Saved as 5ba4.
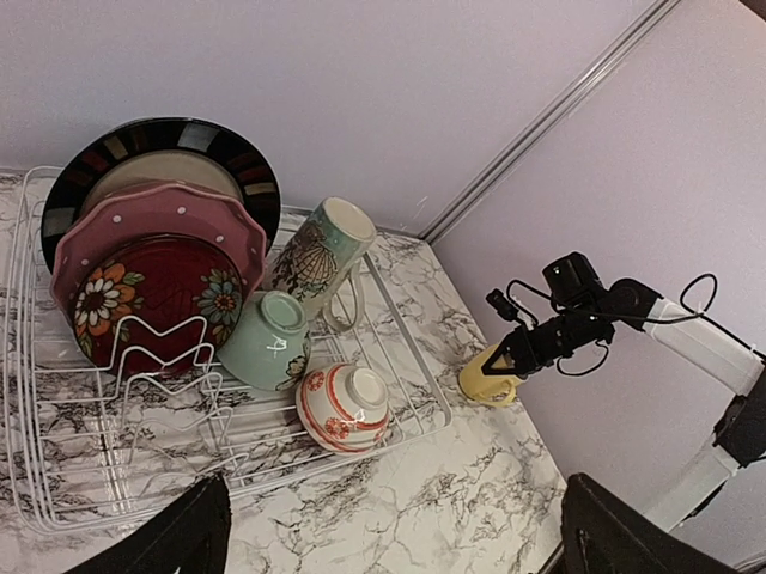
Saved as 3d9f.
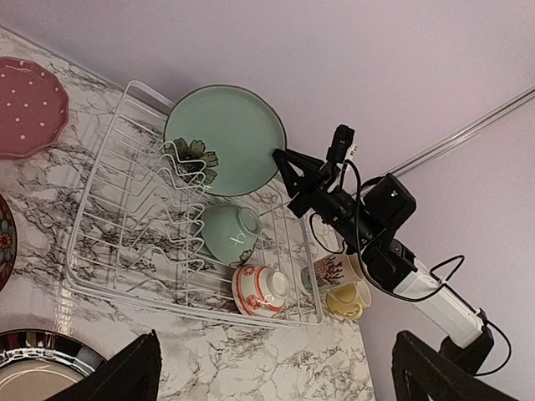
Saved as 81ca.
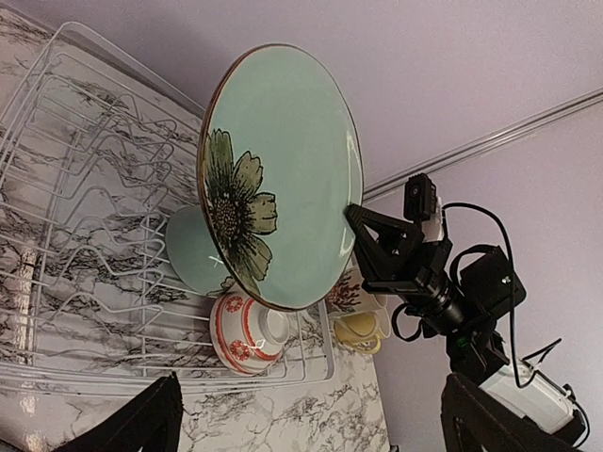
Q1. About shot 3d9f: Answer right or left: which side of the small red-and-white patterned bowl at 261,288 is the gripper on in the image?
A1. Right.

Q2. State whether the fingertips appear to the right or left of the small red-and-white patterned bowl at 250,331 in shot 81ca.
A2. Right.

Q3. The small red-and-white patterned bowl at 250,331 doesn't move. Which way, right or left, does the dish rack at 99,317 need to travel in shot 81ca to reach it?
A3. Right.

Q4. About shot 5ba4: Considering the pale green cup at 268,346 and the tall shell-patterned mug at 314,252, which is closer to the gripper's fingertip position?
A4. The pale green cup.

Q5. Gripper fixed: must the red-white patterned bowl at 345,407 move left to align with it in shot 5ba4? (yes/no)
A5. No.

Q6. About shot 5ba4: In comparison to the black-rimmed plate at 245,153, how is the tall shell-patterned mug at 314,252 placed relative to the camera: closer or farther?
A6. Farther.

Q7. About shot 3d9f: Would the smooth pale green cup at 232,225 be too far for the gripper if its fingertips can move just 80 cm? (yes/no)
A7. No.

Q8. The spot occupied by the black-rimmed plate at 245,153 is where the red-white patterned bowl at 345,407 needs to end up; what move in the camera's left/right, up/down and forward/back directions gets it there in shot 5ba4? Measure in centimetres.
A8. 7.3 cm left; 23.0 cm up; 9.2 cm back.

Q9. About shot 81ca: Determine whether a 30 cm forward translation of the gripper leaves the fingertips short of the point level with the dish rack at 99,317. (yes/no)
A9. No.

